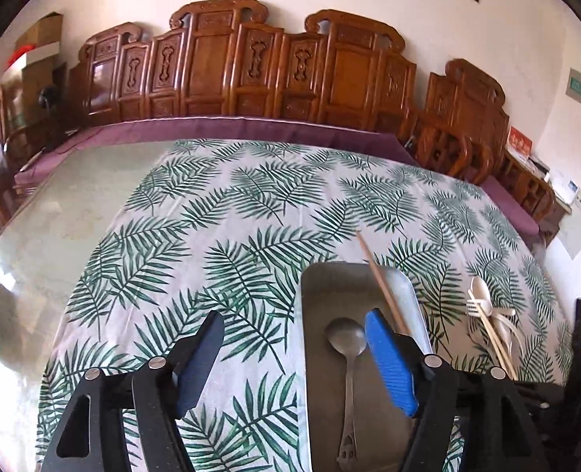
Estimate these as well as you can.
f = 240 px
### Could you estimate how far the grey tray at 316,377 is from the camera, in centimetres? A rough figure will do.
20 centimetres.

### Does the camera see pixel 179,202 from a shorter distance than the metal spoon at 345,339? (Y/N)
N.

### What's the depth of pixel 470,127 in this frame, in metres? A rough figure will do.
1.07 metres.

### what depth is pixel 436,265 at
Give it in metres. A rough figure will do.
0.34 metres.

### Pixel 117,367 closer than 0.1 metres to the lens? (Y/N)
N.

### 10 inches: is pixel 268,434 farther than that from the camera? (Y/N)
N.

